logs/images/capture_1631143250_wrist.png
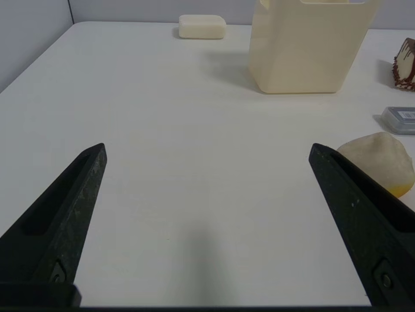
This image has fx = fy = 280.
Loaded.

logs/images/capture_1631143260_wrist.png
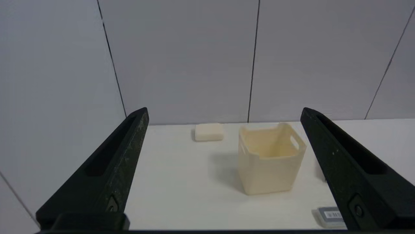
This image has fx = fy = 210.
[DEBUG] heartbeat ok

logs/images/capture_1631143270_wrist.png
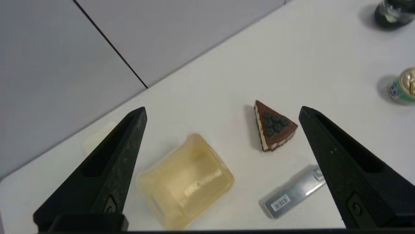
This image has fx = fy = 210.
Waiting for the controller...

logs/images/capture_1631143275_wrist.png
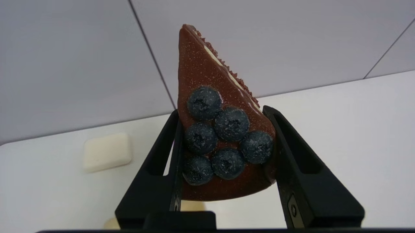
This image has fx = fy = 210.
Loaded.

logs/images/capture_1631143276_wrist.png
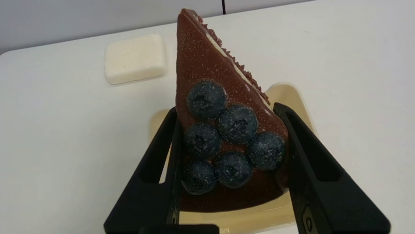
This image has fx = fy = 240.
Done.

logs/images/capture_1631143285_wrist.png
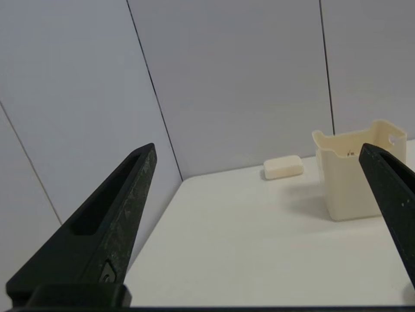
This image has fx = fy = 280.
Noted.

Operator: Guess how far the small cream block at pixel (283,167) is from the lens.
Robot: 608 millimeters
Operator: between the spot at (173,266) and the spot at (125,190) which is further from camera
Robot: the spot at (173,266)
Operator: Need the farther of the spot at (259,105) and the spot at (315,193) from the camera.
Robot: the spot at (259,105)
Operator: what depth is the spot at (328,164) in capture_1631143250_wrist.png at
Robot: 109 millimeters
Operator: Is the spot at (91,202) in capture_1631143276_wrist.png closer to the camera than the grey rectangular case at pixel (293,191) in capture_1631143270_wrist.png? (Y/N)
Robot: Y
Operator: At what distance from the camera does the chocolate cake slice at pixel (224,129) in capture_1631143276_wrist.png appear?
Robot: 107 millimeters
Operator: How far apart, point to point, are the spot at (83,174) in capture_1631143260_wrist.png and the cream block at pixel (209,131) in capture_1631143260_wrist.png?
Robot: 542 millimeters
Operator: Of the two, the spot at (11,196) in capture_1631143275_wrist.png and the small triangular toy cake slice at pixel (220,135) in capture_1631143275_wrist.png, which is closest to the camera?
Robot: the small triangular toy cake slice at pixel (220,135) in capture_1631143275_wrist.png
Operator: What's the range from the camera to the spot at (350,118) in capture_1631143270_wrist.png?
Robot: 433 millimeters
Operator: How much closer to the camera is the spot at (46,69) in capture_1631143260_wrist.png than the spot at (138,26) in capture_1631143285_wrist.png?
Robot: 286 millimeters
